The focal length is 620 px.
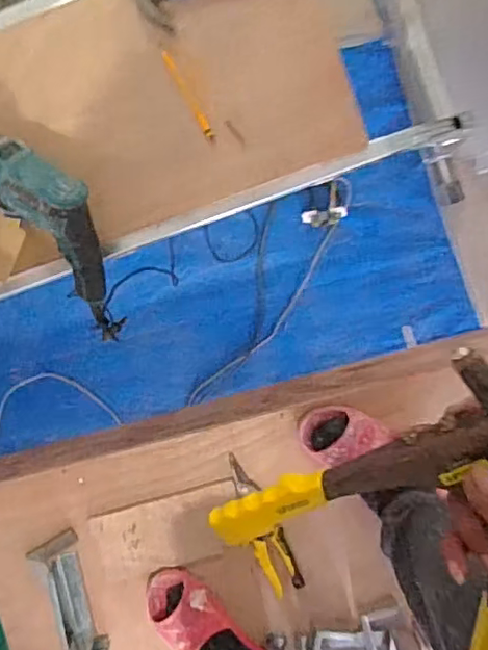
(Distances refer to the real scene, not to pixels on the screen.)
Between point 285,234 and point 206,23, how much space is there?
1040mm

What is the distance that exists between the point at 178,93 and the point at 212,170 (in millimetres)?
108

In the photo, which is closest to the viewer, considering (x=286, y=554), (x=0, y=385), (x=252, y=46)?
(x=252, y=46)

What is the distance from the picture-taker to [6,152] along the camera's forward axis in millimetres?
701

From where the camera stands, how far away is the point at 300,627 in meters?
1.138

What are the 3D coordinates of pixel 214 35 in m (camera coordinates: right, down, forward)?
(-0.037, -0.356, 0.734)

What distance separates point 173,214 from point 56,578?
0.735m

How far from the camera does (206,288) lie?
1.779 m

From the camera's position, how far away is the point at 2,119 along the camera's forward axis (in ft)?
2.491

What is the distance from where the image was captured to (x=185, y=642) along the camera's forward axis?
108.1 centimetres

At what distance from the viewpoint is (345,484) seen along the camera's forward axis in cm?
44.3

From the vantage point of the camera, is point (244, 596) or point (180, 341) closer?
point (244, 596)

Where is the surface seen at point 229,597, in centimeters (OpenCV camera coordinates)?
(-3.1, 47.1, 110.8)

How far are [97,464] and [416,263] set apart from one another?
42.96 inches

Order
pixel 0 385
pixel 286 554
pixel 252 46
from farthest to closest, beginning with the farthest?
pixel 0 385, pixel 286 554, pixel 252 46

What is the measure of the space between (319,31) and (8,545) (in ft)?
3.251

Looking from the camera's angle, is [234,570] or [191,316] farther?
[191,316]

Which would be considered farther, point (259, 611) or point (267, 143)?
point (259, 611)

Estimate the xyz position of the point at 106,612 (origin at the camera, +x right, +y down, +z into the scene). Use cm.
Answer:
(-25.2, 51.6, 112.7)

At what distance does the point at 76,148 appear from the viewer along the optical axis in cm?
77.3

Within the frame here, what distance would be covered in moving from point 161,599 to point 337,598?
0.311m

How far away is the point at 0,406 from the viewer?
5.656 feet

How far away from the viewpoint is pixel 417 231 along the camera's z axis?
175.2cm
